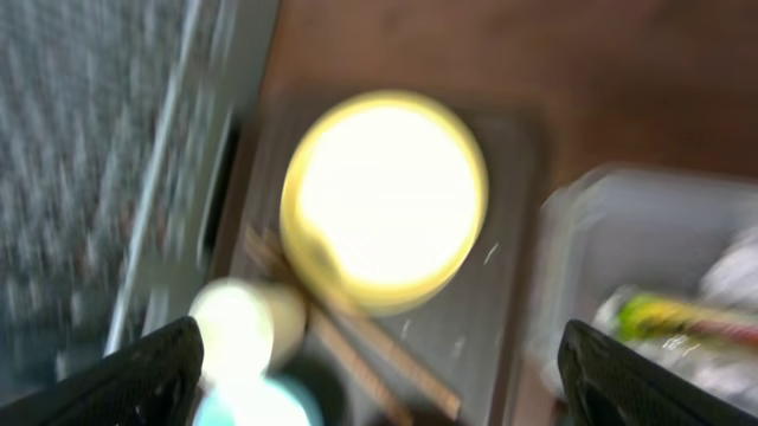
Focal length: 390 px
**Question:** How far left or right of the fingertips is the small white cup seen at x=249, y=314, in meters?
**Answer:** 0.10m to the left

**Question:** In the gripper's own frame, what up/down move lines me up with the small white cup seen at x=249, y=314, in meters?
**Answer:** 0.12m down

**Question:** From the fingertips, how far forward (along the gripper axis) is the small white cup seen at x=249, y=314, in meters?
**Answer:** approximately 0.16m

